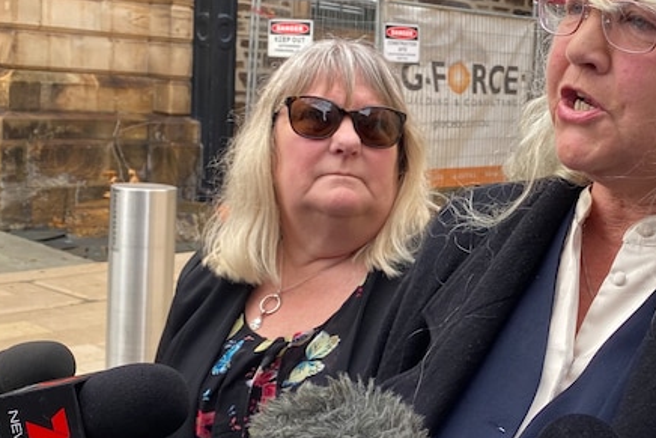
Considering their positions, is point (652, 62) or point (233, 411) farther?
point (233, 411)

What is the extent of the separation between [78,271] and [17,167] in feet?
5.44

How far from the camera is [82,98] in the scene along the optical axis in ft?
35.5

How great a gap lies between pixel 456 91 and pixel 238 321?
8.53 metres

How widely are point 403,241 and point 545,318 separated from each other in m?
1.01

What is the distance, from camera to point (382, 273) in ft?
8.69

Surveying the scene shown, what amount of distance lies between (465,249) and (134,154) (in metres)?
9.46

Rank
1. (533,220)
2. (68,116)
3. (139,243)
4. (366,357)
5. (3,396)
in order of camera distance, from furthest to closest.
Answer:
1. (68,116)
2. (139,243)
3. (366,357)
4. (533,220)
5. (3,396)

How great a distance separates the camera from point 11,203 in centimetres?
1023

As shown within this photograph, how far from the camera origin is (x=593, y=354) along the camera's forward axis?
5.45 feet

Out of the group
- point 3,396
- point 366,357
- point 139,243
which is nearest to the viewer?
point 3,396

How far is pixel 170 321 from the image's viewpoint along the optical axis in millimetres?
2854

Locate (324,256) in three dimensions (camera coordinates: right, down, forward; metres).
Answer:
(-0.01, 0.10, 2.83)

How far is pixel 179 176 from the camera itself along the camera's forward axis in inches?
447

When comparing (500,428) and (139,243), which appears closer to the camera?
(500,428)

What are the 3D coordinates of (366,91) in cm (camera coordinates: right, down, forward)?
(10, -34, 283)

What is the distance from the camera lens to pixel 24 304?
7881mm

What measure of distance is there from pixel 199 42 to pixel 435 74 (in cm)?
251

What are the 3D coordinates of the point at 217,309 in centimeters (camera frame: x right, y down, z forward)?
(-28, 23, 278)

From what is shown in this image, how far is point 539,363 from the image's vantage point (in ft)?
5.60

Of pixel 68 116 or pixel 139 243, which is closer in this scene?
pixel 139 243

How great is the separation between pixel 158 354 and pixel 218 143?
8.81m

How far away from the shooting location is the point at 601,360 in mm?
1624
